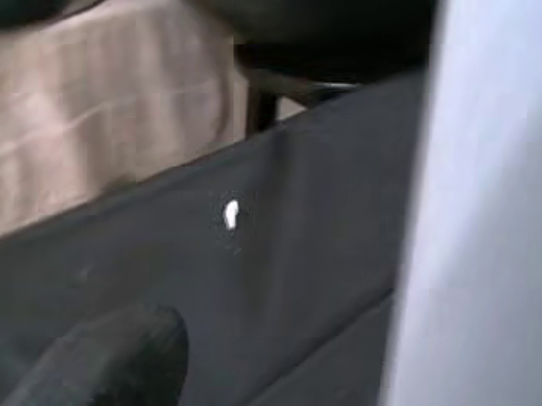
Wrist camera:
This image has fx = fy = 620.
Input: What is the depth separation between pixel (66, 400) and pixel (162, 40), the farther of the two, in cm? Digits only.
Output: 82.5
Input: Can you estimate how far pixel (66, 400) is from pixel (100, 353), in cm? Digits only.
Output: 0.9
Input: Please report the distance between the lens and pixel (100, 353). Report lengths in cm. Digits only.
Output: 7.7
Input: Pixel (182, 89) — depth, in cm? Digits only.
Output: 91.9
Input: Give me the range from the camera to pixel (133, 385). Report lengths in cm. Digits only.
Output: 7.8
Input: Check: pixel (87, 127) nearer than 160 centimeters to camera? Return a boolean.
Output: True
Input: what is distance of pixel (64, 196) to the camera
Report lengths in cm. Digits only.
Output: 88.2
